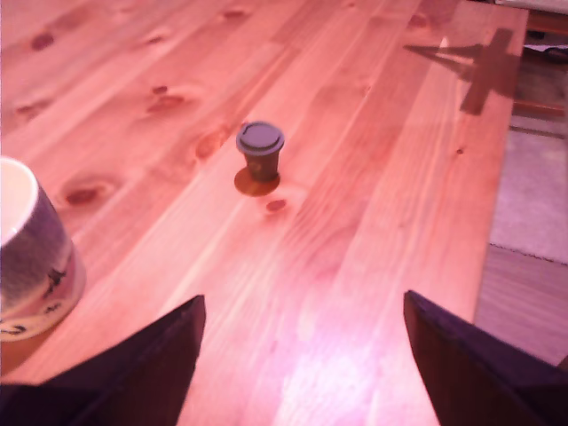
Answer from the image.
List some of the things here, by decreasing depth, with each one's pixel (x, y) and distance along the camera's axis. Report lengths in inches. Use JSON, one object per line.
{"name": "small brown cup", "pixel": [261, 143], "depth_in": 11.7}
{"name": "white ceramic mug", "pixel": [43, 273], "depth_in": 8.6}

